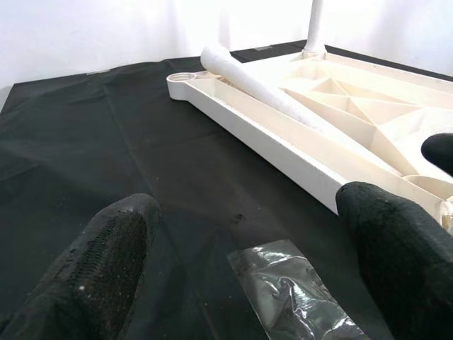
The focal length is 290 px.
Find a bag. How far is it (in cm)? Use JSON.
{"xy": [289, 297], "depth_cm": 20.0}
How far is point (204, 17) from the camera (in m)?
0.727
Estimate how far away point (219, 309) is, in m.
0.199
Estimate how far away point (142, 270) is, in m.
0.085
